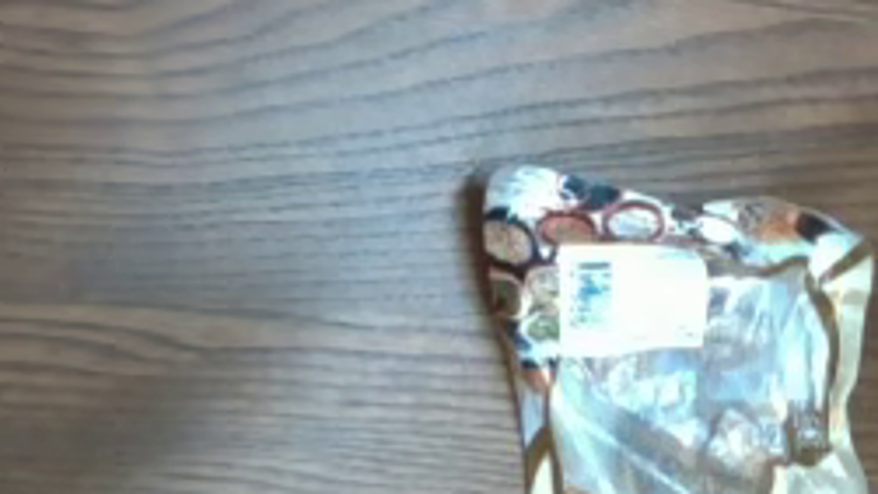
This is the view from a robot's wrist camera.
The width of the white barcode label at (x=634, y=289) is 3.8 centimeters.
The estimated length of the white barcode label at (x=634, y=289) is 5.5 centimeters.
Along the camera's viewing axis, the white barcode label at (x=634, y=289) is 40.8 centimeters out.
